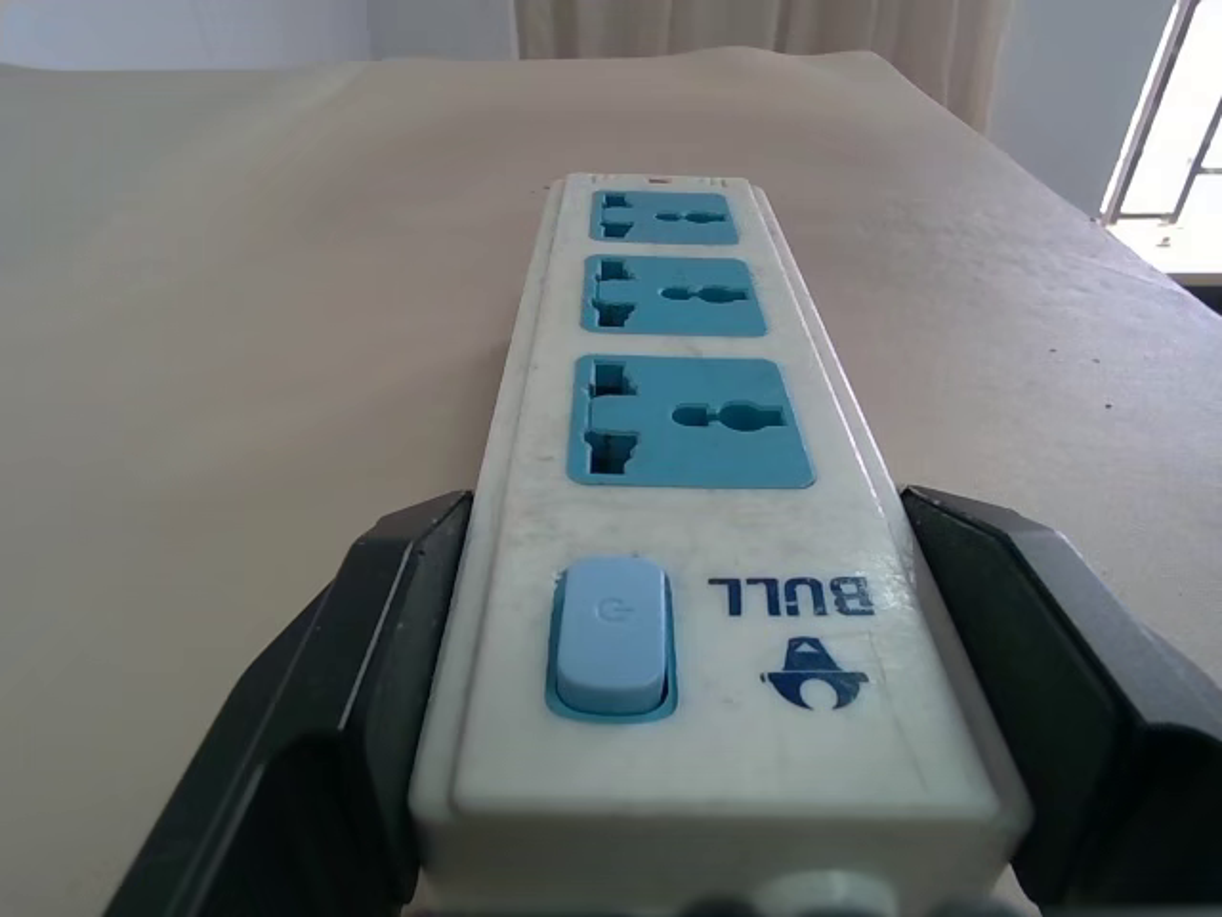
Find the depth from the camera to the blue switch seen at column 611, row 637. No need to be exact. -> Relative to the camera, the blue switch seen at column 611, row 637 sits at a depth of 3 in.
